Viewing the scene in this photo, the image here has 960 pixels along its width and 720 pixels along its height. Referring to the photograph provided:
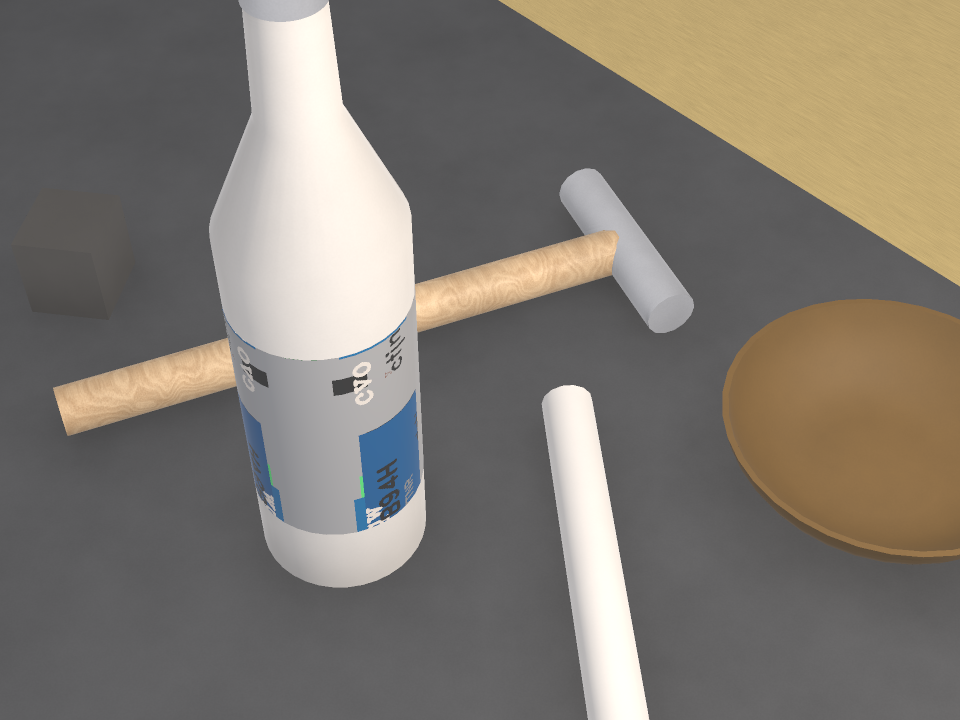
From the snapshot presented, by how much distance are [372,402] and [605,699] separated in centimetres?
15.4

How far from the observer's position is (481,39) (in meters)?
0.95

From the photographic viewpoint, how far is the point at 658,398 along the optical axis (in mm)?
736

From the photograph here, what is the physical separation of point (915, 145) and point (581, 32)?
1.643 ft

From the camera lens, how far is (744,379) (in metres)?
0.70

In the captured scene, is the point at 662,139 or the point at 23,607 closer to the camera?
the point at 23,607

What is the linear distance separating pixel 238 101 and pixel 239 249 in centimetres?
40.5

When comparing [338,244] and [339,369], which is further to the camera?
[339,369]

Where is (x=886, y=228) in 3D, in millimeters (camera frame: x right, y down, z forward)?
(505, -163, 1809)

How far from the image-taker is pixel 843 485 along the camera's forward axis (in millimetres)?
692

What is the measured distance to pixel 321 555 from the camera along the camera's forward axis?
25.24 inches

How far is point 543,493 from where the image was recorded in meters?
0.69

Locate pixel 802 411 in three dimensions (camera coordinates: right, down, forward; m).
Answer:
(0.160, 0.026, 0.722)

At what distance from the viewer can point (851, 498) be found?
0.69m

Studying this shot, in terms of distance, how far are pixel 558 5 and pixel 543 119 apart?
4.304 feet

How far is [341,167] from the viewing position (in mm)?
510
